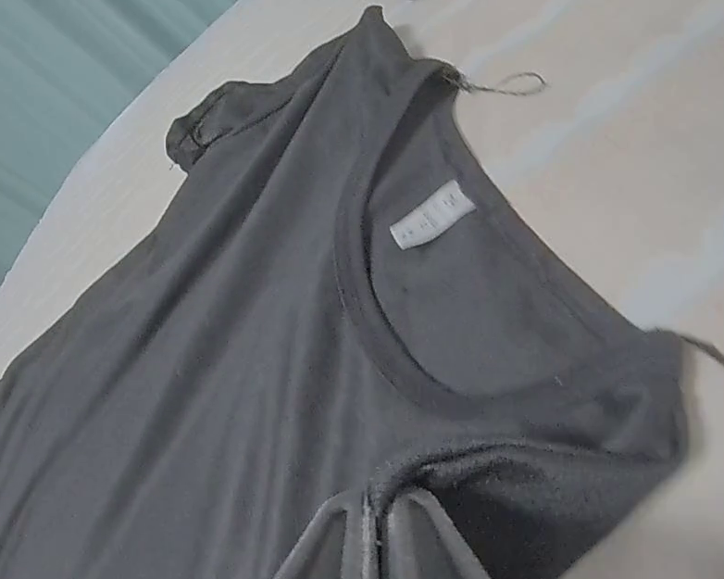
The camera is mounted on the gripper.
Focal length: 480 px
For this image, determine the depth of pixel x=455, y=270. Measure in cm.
16.1 cm
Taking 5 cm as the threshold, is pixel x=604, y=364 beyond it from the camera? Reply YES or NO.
YES
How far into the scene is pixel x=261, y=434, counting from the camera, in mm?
176 mm
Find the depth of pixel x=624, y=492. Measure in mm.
90 mm
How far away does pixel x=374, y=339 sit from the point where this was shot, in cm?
16.3 cm
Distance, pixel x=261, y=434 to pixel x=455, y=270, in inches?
3.7 in
